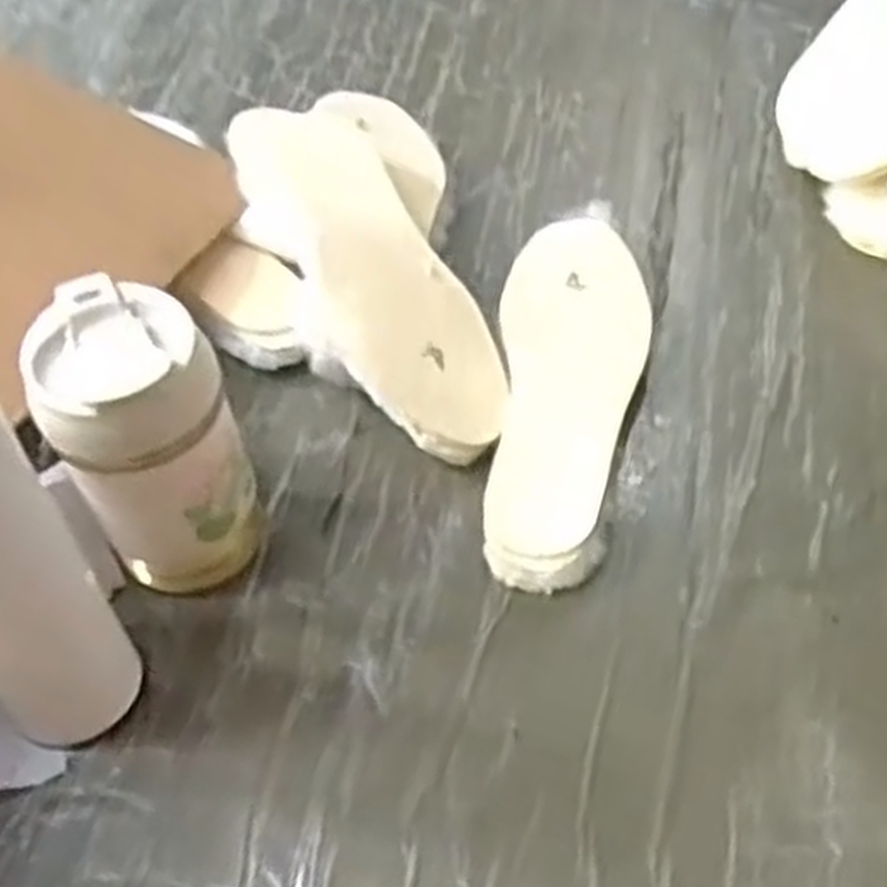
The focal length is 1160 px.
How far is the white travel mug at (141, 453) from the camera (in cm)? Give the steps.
Edges: (58, 285), (241, 573)
Actual span ≈ 16.9 cm
Span in pixels = sqrt((241 - 58)^2 + (573 - 285)^2) = 341 px
Depth = focal length * actual span / span in pixels = 1160 * 16.9 / 341 = 57.5 cm
